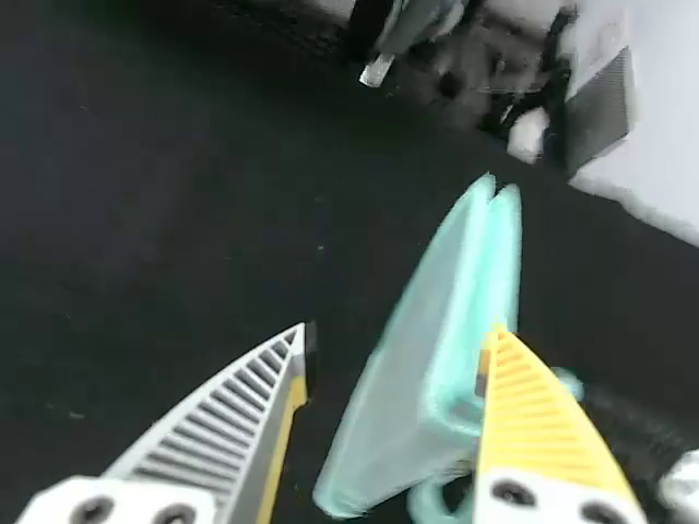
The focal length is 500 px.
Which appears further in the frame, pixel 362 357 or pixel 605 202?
pixel 605 202

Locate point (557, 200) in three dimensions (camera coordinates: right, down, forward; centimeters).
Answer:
(24.2, -6.2, 55.0)

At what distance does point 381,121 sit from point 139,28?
249mm

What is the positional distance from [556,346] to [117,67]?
481mm

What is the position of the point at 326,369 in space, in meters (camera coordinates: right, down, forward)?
(-0.010, 0.090, 0.397)

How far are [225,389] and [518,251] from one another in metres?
0.453

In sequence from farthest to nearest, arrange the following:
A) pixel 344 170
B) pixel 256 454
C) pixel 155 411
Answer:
pixel 344 170, pixel 155 411, pixel 256 454

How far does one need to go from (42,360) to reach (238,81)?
299 mm

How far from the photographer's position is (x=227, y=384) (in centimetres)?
10.5

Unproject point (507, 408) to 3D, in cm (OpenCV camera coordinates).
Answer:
(3.3, 3.0, 9.7)

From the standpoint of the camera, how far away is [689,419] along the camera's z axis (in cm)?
49.8

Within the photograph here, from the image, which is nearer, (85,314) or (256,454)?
(256,454)

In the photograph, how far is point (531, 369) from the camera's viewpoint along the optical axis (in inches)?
4.30

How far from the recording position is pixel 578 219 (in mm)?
549

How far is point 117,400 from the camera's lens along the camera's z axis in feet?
1.122

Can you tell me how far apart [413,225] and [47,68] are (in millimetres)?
350

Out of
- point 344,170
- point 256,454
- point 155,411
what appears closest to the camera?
point 256,454

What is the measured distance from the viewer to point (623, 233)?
1.855ft

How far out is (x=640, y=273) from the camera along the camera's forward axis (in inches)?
21.64

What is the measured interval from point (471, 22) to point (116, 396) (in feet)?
7.002

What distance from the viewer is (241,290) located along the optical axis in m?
0.402

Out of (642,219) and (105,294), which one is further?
(642,219)

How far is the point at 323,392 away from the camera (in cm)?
38.8
